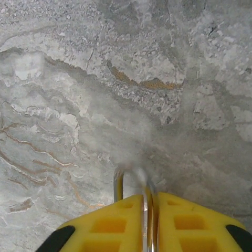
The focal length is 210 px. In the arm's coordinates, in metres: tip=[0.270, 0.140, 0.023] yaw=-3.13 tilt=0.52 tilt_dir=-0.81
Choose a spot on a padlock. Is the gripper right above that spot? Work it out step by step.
Padlock: pixel (118, 182)
Going straight down, the gripper lands at: (156, 196)
Error right in the picture ≈ -0.021 m
Error up in the picture ≈ 0.005 m
Picture right, in the arm's axes = (cos(yaw), sin(yaw)) = (cos(-3.13), sin(-3.13)) = (-1.000, -0.012)
Picture up, in the arm's axes = (-sin(yaw), cos(yaw)) = (0.012, -1.000)
Move = error right × picture right + error up × picture up = -0.021 × (-1.000, -0.012) + 0.005 × (0.012, -1.000) = (0.021, -0.005) m
New position = tip + move = (0.270, 0.140) + (0.021, -0.005) = (0.291, 0.135) m
Length of the move = √(0.021² + (-0.005)²) = 0.022 m
Lined up (within 0.02 m)? 0.022 ≥ 0.02, so no
